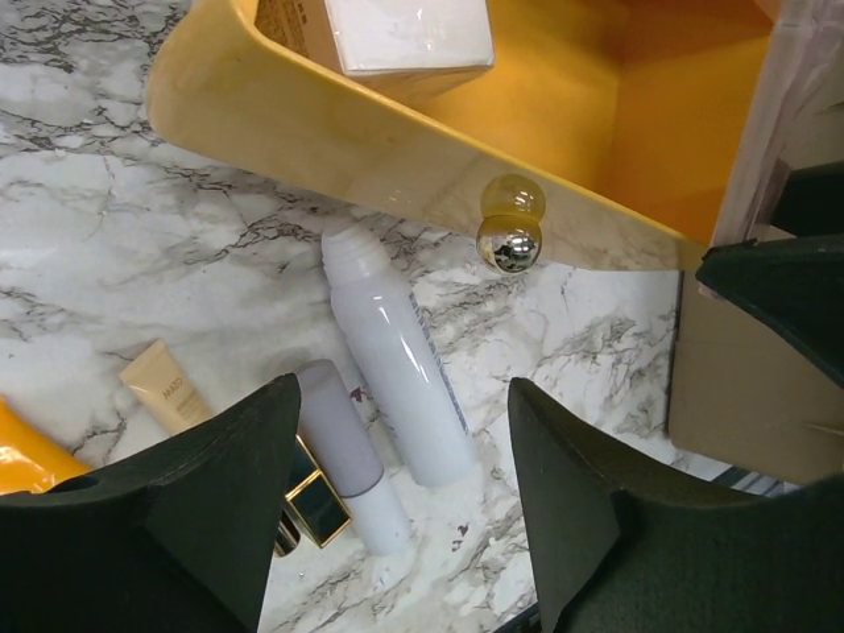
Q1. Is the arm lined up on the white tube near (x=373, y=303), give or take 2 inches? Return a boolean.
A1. False

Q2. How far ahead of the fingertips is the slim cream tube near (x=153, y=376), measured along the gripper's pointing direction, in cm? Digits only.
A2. 4.7

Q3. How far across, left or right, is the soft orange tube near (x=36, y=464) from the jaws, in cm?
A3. left: 14.8

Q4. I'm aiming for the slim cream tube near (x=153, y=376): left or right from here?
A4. left

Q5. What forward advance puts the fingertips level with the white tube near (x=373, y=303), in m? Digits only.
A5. 0.097

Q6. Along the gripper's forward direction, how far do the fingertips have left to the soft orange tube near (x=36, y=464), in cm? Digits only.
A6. 0.6

